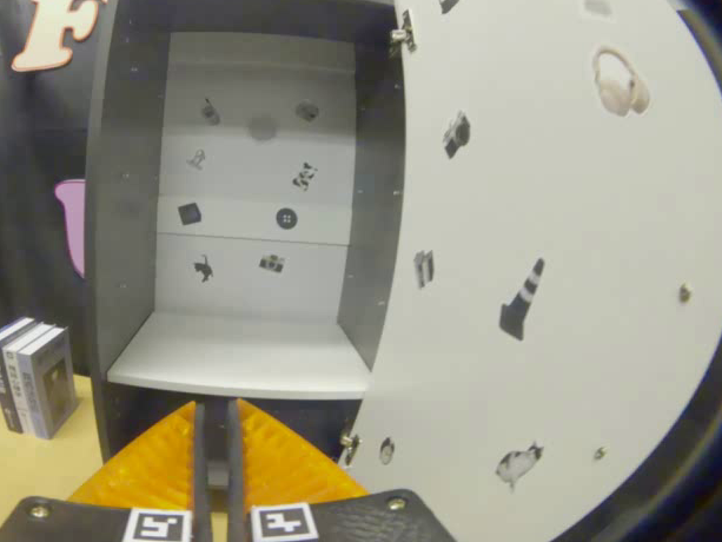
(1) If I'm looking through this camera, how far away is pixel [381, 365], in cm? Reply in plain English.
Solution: Estimated at 44.9 centimeters.
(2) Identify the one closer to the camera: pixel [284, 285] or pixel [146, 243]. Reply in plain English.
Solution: That would be pixel [146, 243].
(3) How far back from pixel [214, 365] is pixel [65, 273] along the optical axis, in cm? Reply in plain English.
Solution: By about 20.2 centimeters.
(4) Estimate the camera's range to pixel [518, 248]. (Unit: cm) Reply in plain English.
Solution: Depth: 25.9 centimeters.
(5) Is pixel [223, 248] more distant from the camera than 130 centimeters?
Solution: No.
